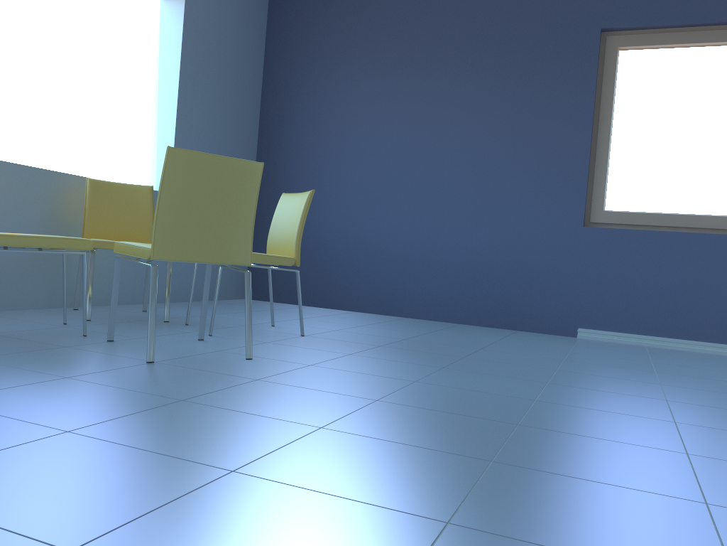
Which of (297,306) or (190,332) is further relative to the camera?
(297,306)

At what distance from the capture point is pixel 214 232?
216cm

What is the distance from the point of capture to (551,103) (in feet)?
13.5

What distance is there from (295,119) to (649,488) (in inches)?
162

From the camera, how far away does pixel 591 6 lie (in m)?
4.03

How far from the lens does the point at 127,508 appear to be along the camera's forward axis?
91 cm

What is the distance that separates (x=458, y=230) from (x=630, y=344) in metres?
1.31

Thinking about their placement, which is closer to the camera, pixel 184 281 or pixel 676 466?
pixel 676 466

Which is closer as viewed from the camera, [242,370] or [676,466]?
[676,466]

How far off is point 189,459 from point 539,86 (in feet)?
12.1

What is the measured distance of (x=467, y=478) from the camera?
1.17 meters

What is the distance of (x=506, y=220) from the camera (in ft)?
13.9

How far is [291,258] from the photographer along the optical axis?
2.94 metres

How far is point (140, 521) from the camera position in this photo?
0.88 meters

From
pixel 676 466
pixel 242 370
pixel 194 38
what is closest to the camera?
pixel 676 466

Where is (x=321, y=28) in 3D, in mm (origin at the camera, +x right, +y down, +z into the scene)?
(-320, -1845, 4762)

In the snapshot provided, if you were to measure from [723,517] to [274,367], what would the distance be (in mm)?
1396

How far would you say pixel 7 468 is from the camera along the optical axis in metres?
1.03

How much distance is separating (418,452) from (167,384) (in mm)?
788

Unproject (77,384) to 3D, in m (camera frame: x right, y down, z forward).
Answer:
(-0.75, 0.29, 1.65)

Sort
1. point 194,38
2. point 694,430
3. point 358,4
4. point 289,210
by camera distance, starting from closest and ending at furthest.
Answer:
point 694,430 < point 289,210 < point 194,38 < point 358,4

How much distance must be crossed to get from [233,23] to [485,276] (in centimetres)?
255

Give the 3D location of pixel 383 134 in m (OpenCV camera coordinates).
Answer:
(0.14, -1.01, 4.56)
